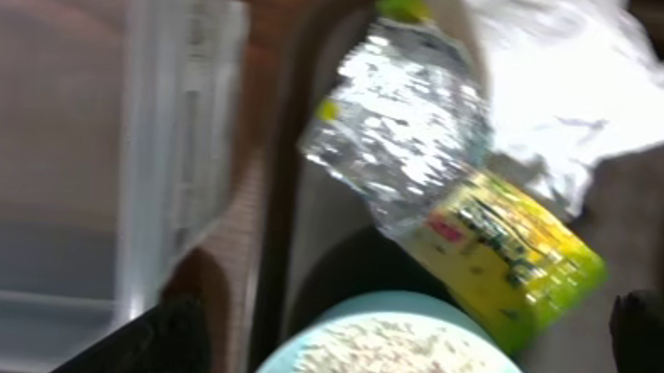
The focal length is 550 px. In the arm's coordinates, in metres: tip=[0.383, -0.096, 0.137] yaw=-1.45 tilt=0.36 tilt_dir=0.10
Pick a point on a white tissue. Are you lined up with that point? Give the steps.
White tissue: at (588, 100)
Spot straight below the gripper: (402, 180)
Gap right in the picture ≈ 0.073 m
Gap up in the picture ≈ 0.034 m
Picture right, in the arm's axes = (cos(yaw), sin(yaw)) = (cos(-1.45), sin(-1.45)) = (0.121, -0.993)
Picture up, in the arm's axes = (-sin(yaw), cos(yaw)) = (0.993, 0.121)
Move = gap right × picture right + gap up × picture up = 0.073 × (0.121, -0.993) + 0.034 × (0.993, 0.121) = (0.043, -0.068) m
New position = tip + move = (0.383, -0.096) + (0.043, -0.068) = (0.426, -0.164) m
Distance to move = √(0.043² + (-0.068)²) = 0.080 m
Lined up (within 0.02 m)? 0.080 ≥ 0.02, so no
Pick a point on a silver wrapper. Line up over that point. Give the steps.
Silver wrapper: at (396, 134)
Spot straight below the gripper: (402, 180)
Gap right in the picture ≈ -0.003 m
Gap up in the picture ≈ 0.019 m
Picture right, in the arm's axes = (cos(yaw), sin(yaw)) = (cos(-1.45), sin(-1.45)) = (0.121, -0.993)
Picture up, in the arm's axes = (-sin(yaw), cos(yaw)) = (0.993, 0.121)
Move = gap right × picture right + gap up × picture up = -0.003 × (0.121, -0.993) + 0.019 × (0.993, 0.121) = (0.019, 0.005) m
New position = tip + move = (0.383, -0.096) + (0.019, 0.005) = (0.402, -0.091) m
Distance to move = √(0.019² + 0.005²) = 0.01965 m
Lined up already (within 0.02 m)? 0.01965 < 0.02, so yes
